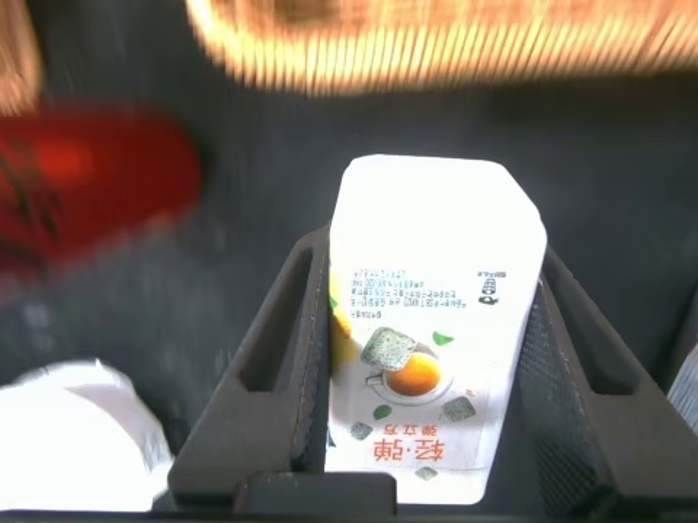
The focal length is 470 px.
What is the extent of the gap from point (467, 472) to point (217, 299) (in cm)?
17.0

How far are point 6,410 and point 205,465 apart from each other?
0.813 ft

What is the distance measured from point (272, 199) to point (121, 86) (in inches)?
3.31

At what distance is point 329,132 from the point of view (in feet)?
0.698

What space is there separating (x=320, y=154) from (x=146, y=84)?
0.277 feet

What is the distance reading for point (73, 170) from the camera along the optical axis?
15.2 centimetres

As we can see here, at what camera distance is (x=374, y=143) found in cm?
21.1

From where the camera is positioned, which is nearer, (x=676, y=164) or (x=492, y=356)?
(x=492, y=356)

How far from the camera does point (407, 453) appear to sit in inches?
4.42

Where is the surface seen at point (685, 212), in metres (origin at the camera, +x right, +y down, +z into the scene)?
(0.150, -0.022, 0.198)

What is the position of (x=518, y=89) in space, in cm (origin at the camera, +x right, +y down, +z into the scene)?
(7.2, -7.3, 19.4)

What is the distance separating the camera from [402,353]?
0.099m

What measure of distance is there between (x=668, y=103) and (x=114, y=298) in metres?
0.281

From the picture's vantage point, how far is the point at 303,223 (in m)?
0.229

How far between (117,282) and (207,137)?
0.095 meters

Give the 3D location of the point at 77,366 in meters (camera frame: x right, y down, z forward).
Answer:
(-0.153, 0.060, 0.278)

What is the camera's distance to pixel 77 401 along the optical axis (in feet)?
0.811

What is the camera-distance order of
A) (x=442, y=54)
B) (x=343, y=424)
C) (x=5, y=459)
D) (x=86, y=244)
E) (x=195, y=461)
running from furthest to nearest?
(x=5, y=459), (x=86, y=244), (x=442, y=54), (x=343, y=424), (x=195, y=461)

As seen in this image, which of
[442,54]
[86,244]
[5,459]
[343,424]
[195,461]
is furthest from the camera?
[5,459]

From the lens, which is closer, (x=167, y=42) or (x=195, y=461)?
(x=195, y=461)

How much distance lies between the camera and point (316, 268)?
10.3cm

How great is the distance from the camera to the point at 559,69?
0.190 m

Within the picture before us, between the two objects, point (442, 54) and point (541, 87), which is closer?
point (442, 54)
